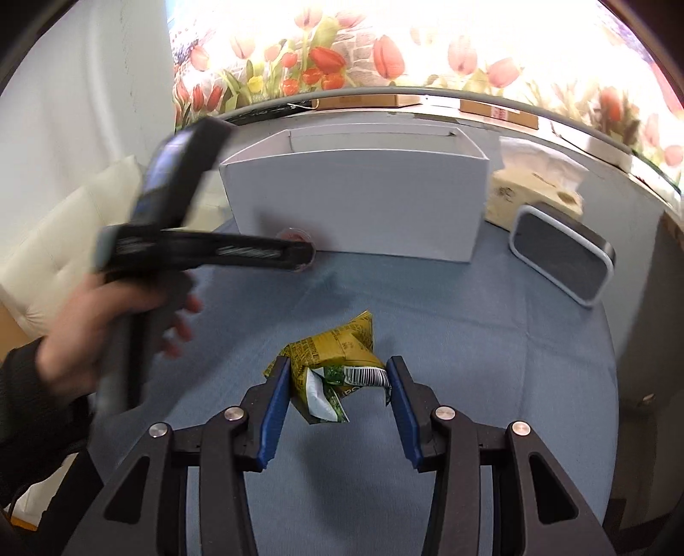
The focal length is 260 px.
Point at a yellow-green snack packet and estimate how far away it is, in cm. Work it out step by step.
Position in the image: (331, 363)
Opposite edges: (291, 384), (379, 359)
Apparent size = sqrt((379 - 291)^2 + (384 - 359)^2) = 91 px
Real size ≈ 4.1 cm
Depth = focal length * real size / apparent size = 260 * 4.1 / 91 = 11.7 cm
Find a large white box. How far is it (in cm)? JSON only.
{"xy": [405, 190], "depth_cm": 22.9}
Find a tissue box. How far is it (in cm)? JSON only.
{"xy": [514, 188], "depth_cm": 26.2}
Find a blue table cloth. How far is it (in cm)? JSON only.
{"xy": [502, 346], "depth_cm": 18.7}
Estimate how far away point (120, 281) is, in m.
0.10
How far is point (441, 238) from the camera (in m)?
0.26
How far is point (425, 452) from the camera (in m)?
0.07
